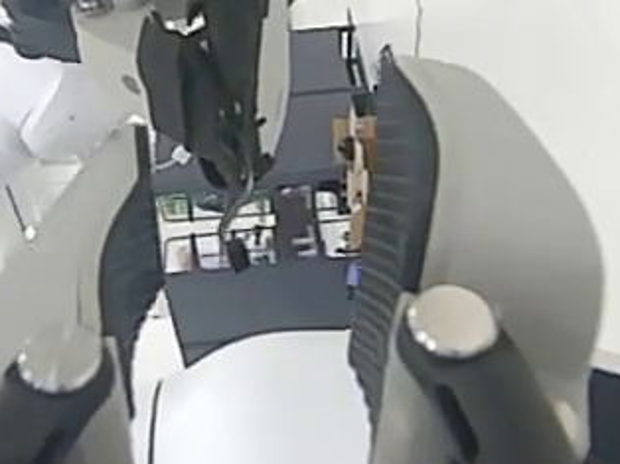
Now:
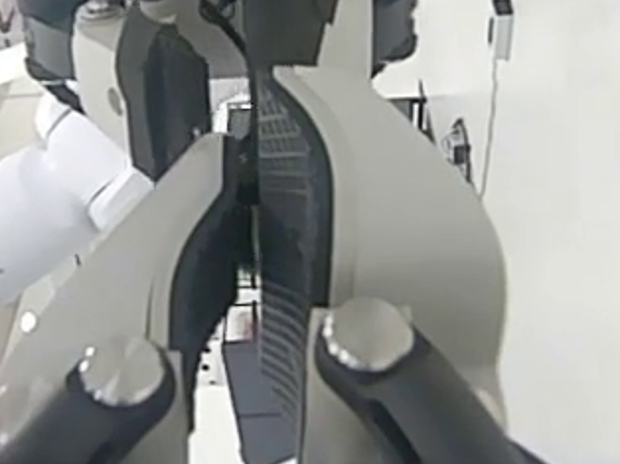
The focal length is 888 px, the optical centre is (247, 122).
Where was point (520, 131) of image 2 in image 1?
[443, 53]
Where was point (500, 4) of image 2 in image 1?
out of view
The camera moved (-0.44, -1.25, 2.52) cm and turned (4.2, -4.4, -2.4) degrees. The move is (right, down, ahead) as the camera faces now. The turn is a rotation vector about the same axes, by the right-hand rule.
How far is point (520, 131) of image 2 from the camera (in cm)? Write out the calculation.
Same point in image 1: (443, 53)
Lens distortion: small
With the camera's turn undone = (443, 53) rotated by (-4.2, 4.4, 2.4) degrees = (517, 127)
Disparity in y = 127 - 131 = -4 px, too small to triangulate
Depth ≈ 357.5 cm
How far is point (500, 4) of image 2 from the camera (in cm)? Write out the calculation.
Same point in image 1: out of view, so can't triangulate
Depth ≈ 365.8 cm
